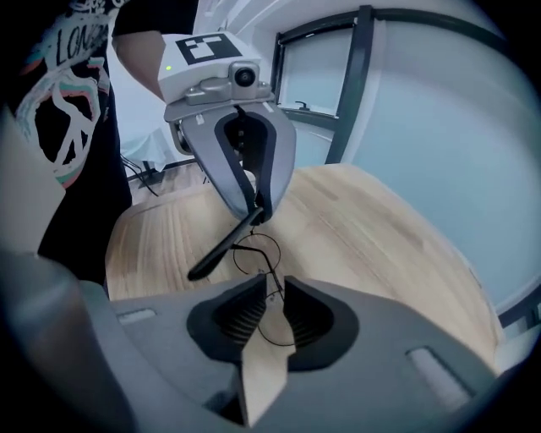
please estimate depth for pixel column 303, row 232
Tell me briefly.
=> I'd say 189 millimeters.
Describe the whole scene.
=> Two grey grippers with dark finger pads meet over a light wooden table, with a thin-framed object that looks like a pair of glasses between them. The far gripper carries a small camera and a black-and-white square marker, and a person in a black top with a printed design stands at the left. Behind the table are pale bluish panels with dark frames.
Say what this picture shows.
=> A wide-angle view shows two grippers working with what looks like a pair of thin-framed glasses above a wooden table, with a person standing at the left.
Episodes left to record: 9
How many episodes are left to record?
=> There are 9 episodes left to record.
Along the viewing direction, how far away is the worktop seen at column 380, row 246? Tell me briefly.
=> It's about 179 millimeters away.
From where this photo was taken, how far away is pixel column 307, row 150? Tell me briefly.
=> Approximately 1086 millimeters.
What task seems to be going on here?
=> Handling eyeglasses with two grippers
Quick one: pixel column 209, row 134 nearer the lens than pixel column 377, row 253? Reply YES or NO.
=> YES.
